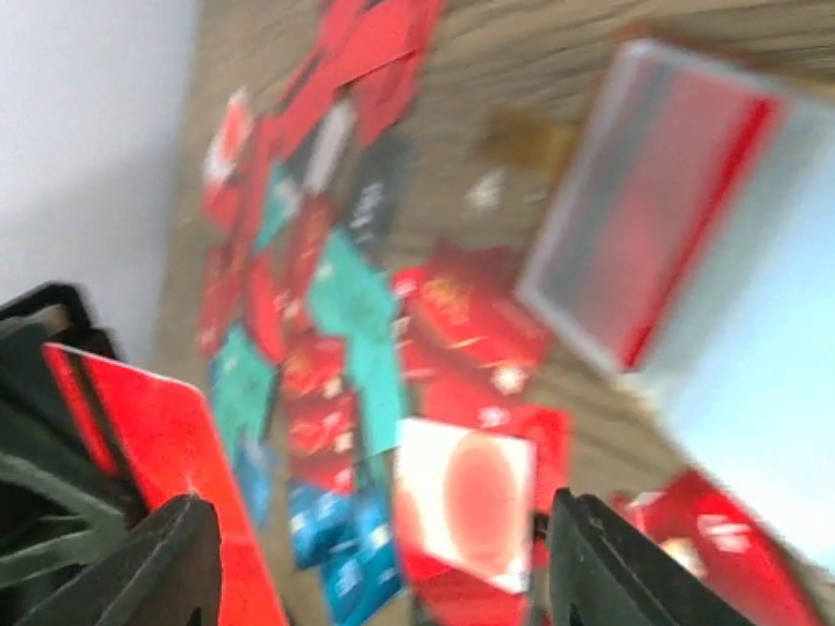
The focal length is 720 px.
Suppose a robot must pull the red card located at 162,421, not push it, so it ends up further off-centre in the image. Which side of the red card located at 162,421 should the gripper hold, left or right?
(A) left (B) right
A
If a scanner bar swept this photo starting at its right side, which would it pass over later, the red circle located at 478,473 or the red card located at 162,421?
(A) the red circle (B) the red card
B
Would the red card located at 162,421 need a longer hook than the red circle located at 478,473 to pull it in to the camera?
(A) no (B) yes
A
If a cord tied at the lens exactly reached the red card located at 162,421, would it be too short for the red circle located at 478,473?
(A) no (B) yes
B
